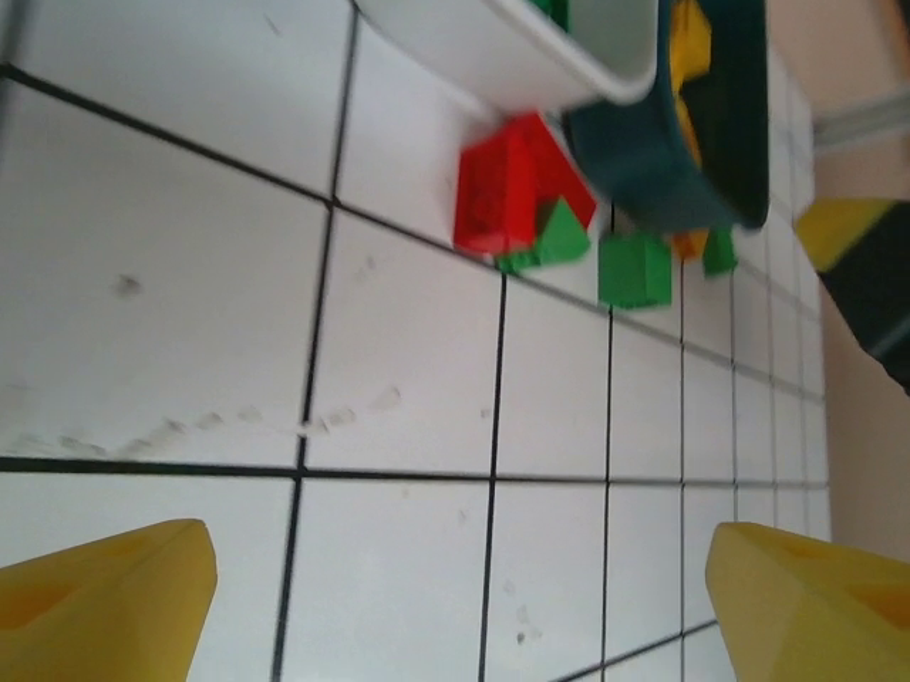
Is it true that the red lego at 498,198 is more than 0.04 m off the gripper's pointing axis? No.
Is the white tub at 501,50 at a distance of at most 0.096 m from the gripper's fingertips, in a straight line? No.
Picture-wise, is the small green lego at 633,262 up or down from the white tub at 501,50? Down.
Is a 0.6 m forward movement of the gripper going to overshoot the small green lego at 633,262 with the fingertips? Yes.
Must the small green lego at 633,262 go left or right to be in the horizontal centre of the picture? Left.
